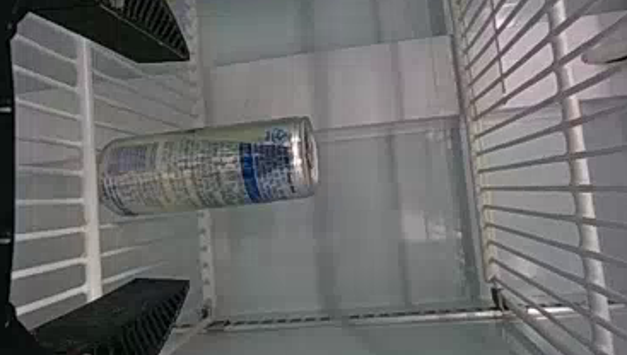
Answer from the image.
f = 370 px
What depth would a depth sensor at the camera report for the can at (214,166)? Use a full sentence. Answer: Measured from the camera, the can at (214,166) is 0.220 metres away.
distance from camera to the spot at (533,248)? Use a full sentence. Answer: The spot at (533,248) appears at a camera distance of 0.361 metres.
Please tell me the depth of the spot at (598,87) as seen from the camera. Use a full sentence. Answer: The range from the camera to the spot at (598,87) is 0.345 metres.
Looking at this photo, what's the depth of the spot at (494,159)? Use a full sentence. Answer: The spot at (494,159) has a depth from the camera of 0.356 metres.
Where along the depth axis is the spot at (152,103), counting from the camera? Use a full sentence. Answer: From where the picture was taken, the spot at (152,103) is about 0.354 metres away.
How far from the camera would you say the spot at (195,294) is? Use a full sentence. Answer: Relative to the camera, the spot at (195,294) sits at a depth of 0.378 metres.
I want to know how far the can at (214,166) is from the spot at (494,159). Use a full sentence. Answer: Measured in 3D, the distance from the can at (214,166) to the spot at (494,159) is 0.272 metres.
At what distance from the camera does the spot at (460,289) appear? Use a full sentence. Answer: The scene depth at the spot at (460,289) is 0.370 metres.
